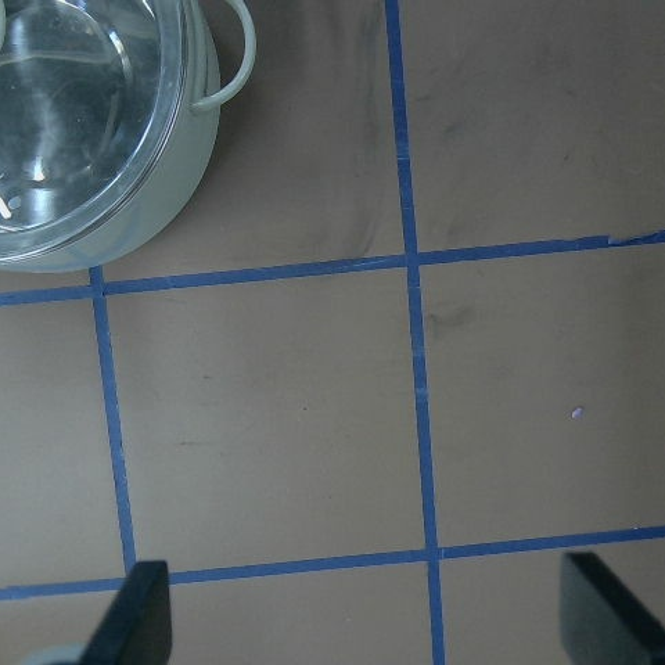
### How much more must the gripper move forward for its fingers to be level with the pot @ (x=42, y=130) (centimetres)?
Around 28.4 cm forward.

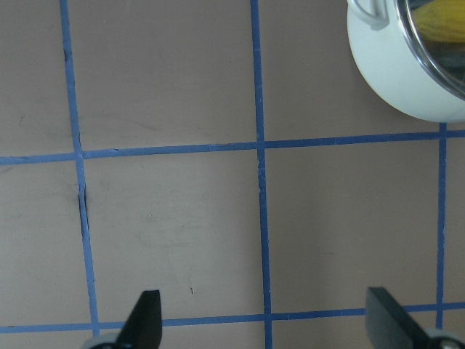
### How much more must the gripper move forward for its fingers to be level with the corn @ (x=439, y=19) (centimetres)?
Around 20.0 cm forward.

